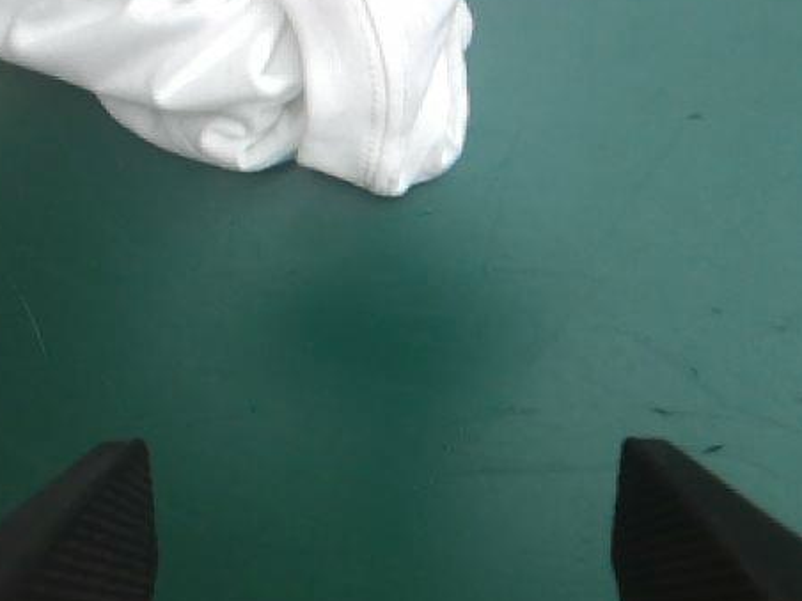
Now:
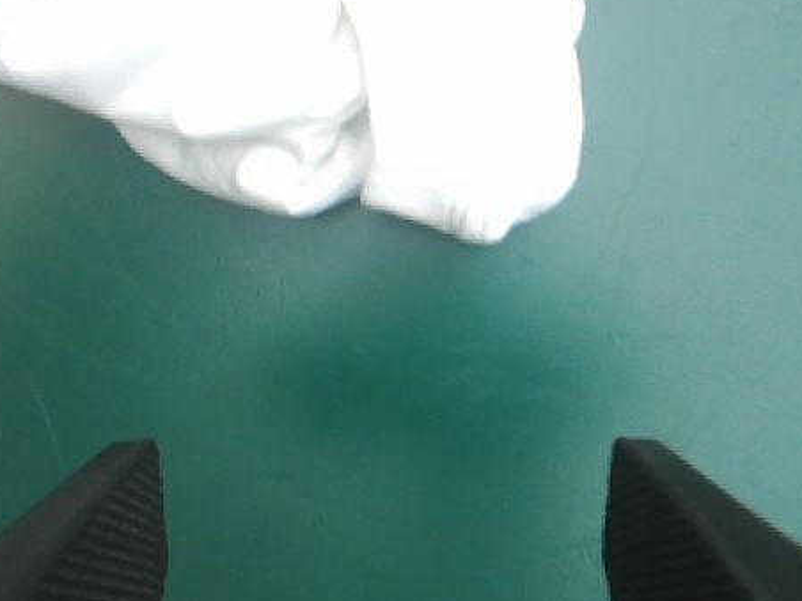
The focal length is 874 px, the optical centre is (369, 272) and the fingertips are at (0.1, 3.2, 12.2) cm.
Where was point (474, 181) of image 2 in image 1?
[383, 148]
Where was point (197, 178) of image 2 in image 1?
[166, 140]
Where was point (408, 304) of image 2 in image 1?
[332, 243]
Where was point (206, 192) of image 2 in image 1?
[172, 152]
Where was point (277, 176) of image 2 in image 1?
[231, 141]
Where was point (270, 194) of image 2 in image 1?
[225, 154]
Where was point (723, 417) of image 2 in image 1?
[567, 331]
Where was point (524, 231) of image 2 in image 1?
[422, 188]
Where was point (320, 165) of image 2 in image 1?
[265, 134]
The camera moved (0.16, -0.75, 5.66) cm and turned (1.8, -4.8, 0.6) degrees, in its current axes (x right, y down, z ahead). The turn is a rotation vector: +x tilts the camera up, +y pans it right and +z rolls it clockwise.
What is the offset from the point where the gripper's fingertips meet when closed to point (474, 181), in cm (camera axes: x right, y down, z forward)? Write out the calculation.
Same point in image 1: (383, 148)
Lens distortion: small
Without the rotation = (383, 148) rotated by (-1.8, 4.8, -0.6) degrees = (455, 175)
Disparity in x = 455 − 474 = -19 px
Pixels from centre = 455 − 369 = 86 px
Depth = (focal length × move right − pixels from centre × move ahead) / disparity = (874 × 0.16 − 86 × 5.66) / (-19) = (139.84 − 486.76) / (-19) = -346.92 / (-19) = 18.3 cm
Right of the camera = (x − centre x) × depth / focal length = (474 − 369) × 18.3 / 874 = 2.2 cm
Down from the camera = (y − centre y) × depth / focal length = (181 − 272) × 18.3 / 874 = -1.9 cm
Offset = (right, down, depth) − fingertips = (2.2, -1.9, 18.3) − (0.1, 3.2, 12.2) = (2.1, -5.1, 6.1) cm
Between the fingers? no
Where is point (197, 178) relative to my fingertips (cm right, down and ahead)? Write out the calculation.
Same point in image 1: (166, 140)
Lens distortion: small
Without the rotation = (166, 140) rotated by (-1.8, 4.8, -0.6) degrees = (241, 172)
Disparity in x = 241 − 197 = 44 px
Pixels from centre = 241 − 369 = -128 px
Depth = (focal length × move right − pixels from centre × move ahead) / disparity = (874 × 0.16 − (-128) × 5.66) / 44 = (139.84 − (-724.48)) / 44 = 864.32 / 44 = 19.6 cm
Right of the camera = (x − centre x) × depth / focal length = (197 − 369) × 19.6 / 874 = -3.9 cm
Down from the camera = (y − centre y) × depth / focal length = (178 − 272) × 19.6 / 874 = -2.1 cm
Offset = (right, down, depth) − fingertips = (-3.9, -2.1, 19.6) − (0.1, 3.2, 12.2) = (-4.0, -5.3, 7.4) cm
Between the fingers? no
